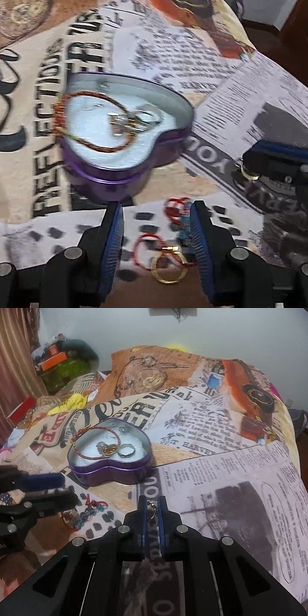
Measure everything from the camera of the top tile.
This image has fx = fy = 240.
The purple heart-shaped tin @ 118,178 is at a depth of 13.0cm.
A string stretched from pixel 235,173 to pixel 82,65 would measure 17.8cm.
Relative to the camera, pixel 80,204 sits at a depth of 14.1cm.
